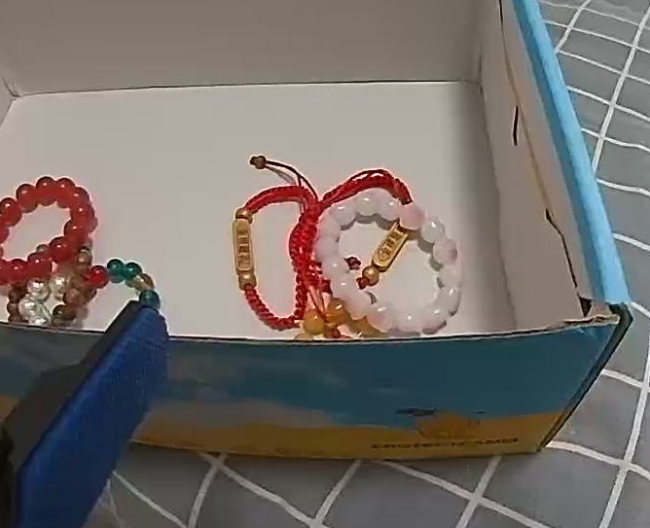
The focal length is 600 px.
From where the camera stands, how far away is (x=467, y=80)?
33.9 cm

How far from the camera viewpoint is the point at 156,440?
232 millimetres

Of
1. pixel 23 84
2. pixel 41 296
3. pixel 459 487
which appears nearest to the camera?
pixel 459 487

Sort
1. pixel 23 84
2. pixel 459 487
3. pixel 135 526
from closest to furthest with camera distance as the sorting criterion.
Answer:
pixel 459 487
pixel 135 526
pixel 23 84

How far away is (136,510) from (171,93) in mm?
248

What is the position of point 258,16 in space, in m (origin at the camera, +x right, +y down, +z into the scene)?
(-0.040, -0.137, 0.316)

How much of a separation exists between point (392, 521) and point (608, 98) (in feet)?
0.907

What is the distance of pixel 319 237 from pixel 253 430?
0.355 feet

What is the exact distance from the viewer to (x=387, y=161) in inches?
12.25

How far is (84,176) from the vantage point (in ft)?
1.081

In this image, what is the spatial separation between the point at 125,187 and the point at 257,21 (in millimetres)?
120

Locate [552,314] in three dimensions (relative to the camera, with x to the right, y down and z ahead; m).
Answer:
(0.071, 0.018, 0.181)

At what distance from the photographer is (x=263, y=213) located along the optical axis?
0.988ft

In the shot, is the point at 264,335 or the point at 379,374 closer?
the point at 379,374

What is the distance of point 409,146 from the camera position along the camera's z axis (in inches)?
12.44

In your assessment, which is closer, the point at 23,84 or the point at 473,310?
the point at 473,310

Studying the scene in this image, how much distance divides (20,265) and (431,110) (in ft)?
0.797

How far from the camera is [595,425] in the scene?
217 millimetres

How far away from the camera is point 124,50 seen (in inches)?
13.50

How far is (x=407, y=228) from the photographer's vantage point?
278 millimetres

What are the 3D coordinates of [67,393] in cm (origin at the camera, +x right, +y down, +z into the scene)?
(-4.0, 2.1, 8.6)

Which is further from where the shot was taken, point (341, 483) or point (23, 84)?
point (23, 84)

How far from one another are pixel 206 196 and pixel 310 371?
0.183 meters
